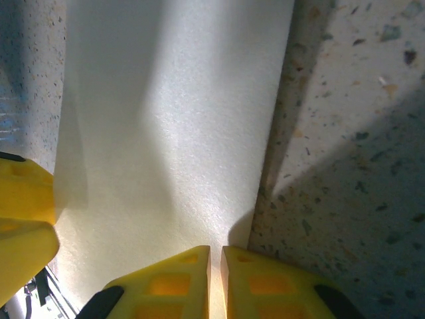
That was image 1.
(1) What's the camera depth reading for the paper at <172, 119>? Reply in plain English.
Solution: The depth of the paper at <172, 119> is 91mm.
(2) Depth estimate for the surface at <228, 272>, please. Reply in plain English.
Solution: Measured from the camera, the surface at <228, 272> is 71mm away.
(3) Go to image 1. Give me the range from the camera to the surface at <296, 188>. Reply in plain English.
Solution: Seen from the camera, the surface at <296, 188> lies at a depth of 69mm.
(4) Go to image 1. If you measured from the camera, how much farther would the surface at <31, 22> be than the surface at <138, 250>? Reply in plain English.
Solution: Compared with the surface at <138, 250>, the surface at <31, 22> is farther from the lens by 21mm.
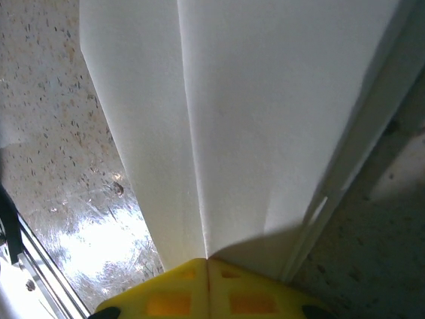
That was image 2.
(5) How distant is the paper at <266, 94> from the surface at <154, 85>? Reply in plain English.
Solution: The estimated distance from the paper at <266, 94> to the surface at <154, 85> is 37mm.
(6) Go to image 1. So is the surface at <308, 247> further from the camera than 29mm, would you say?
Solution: yes
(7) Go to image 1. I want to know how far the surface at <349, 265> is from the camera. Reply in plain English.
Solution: Measured from the camera, the surface at <349, 265> is 65mm away.
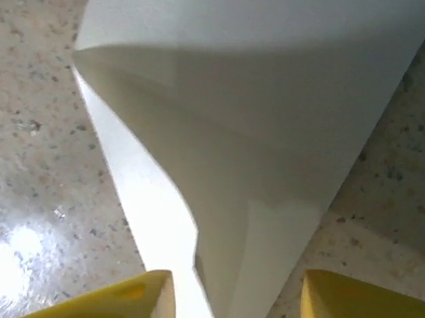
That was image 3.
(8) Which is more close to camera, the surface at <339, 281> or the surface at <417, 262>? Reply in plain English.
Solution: Checking the surface at <339, 281> against the surface at <417, 262>, the one with less depth is the surface at <339, 281>.
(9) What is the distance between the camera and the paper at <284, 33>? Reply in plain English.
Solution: From the lens, the paper at <284, 33> is about 108mm away.
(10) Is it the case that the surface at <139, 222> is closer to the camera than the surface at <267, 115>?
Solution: no
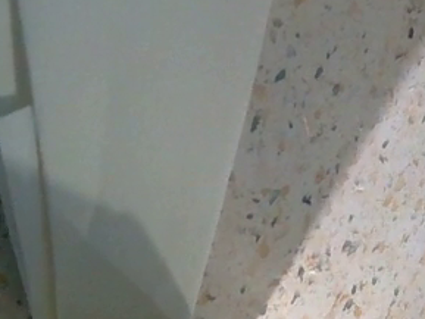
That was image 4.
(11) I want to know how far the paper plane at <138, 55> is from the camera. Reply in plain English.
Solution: Measured from the camera, the paper plane at <138, 55> is 66mm away.
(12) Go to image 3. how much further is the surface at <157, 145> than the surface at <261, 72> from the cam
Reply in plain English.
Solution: The range offset of the surface at <157, 145> beyond the surface at <261, 72> is 23mm.
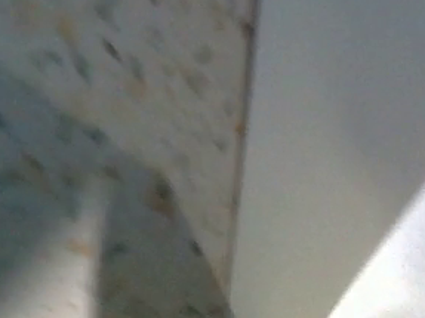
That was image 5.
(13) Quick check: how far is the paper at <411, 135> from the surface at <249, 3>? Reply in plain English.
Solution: In the real scene, the paper at <411, 135> and the surface at <249, 3> are separated by 44mm, point to point.
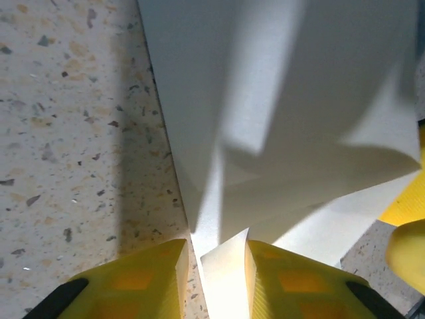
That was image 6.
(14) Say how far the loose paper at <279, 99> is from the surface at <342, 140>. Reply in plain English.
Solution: The surface at <342, 140> lies at a distance from the loose paper at <279, 99> of about 55mm.
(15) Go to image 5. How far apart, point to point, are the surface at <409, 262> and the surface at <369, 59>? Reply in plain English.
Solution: The 3D distance between the surface at <409, 262> and the surface at <369, 59> comes to 44mm.
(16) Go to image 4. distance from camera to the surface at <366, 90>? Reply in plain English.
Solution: The surface at <366, 90> has a depth from the camera of 108mm.
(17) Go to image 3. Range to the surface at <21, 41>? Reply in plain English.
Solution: The estimated depth of the surface at <21, 41> from the camera is 161mm.
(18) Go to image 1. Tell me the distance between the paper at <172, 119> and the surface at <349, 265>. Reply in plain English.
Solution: The surface at <349, 265> lies at a distance from the paper at <172, 119> of about 68mm.
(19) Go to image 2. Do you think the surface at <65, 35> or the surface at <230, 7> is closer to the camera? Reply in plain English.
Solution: Of the surface at <65, 35> and the surface at <230, 7>, the camera is closer to the surface at <230, 7>.
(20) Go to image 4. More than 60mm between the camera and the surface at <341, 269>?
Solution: yes
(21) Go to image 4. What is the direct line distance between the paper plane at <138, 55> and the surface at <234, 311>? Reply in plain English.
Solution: The Euclidean distance from the paper plane at <138, 55> to the surface at <234, 311> measures 49mm.
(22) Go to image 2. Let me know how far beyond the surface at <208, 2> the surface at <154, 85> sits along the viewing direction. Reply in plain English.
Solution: The depth gap between the surface at <208, 2> and the farther surface at <154, 85> is 20mm.
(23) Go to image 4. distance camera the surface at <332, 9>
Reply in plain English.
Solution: From where the picture was taken, the surface at <332, 9> is about 95mm away.
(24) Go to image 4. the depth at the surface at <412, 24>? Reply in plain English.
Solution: In camera coordinates, the surface at <412, 24> has a depth of 114mm.
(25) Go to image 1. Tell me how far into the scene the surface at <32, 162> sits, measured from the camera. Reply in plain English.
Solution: The range from the camera to the surface at <32, 162> is 138mm.
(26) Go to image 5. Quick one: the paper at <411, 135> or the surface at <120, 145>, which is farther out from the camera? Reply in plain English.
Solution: Between the surface at <120, 145> and the paper at <411, 135>, the greater distance from the camera belongs to the paper at <411, 135>.
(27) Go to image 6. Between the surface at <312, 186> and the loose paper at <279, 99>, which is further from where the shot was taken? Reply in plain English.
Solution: Comparing how far the loose paper at <279, 99> and the surface at <312, 186> are from the camera, the farther is the surface at <312, 186>.
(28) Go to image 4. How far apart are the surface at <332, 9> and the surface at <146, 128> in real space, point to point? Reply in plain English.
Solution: The direct distance between the surface at <332, 9> and the surface at <146, 128> works out to 43mm.
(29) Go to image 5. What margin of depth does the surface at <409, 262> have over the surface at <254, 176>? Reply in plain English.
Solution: The difference in camera distance, the surface at <409, 262> minus the surface at <254, 176>, is 29mm.
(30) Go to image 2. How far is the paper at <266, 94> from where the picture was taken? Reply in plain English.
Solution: The paper at <266, 94> is at a depth of 63mm.
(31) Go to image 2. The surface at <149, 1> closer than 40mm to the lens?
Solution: no
